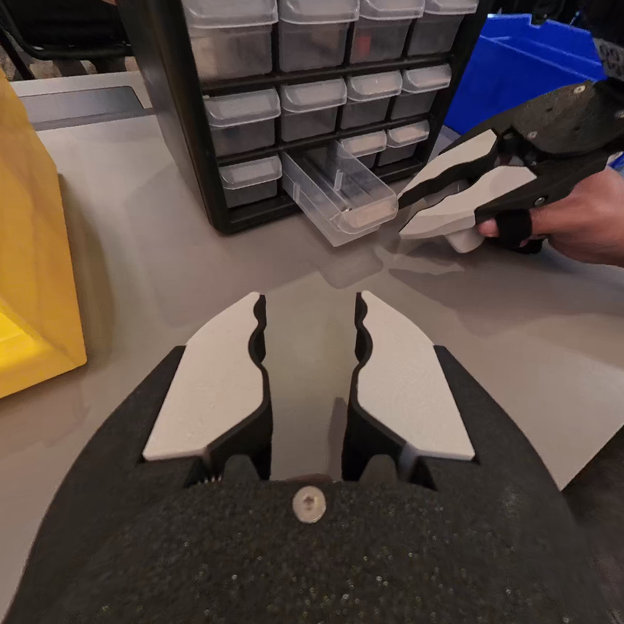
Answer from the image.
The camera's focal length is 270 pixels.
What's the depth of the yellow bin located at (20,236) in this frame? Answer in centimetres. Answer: 16 centimeters.
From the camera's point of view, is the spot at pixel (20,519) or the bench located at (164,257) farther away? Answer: The bench located at (164,257).
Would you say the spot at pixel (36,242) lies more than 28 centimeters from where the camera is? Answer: No.
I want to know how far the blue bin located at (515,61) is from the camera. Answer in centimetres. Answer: 32 centimeters.
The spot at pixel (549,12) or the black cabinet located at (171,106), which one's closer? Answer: The black cabinet located at (171,106).
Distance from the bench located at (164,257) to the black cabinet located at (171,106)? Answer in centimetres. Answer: 11 centimeters.
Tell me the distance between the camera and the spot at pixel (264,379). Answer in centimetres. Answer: 8 centimeters.
